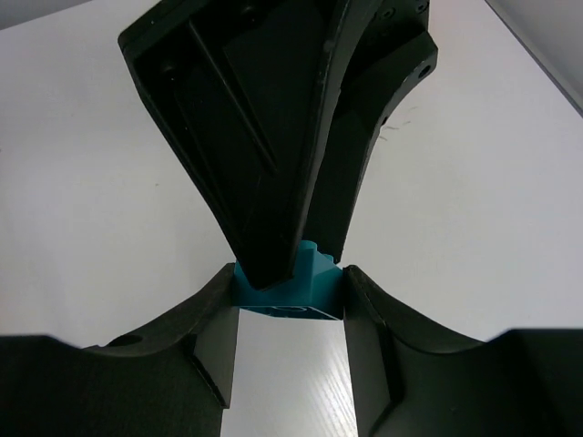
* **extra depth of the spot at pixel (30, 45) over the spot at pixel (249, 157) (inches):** 13.9
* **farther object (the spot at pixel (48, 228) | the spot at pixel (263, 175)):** spot at pixel (48, 228)
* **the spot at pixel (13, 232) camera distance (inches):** 14.9
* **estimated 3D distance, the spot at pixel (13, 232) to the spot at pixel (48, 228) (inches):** 1.5
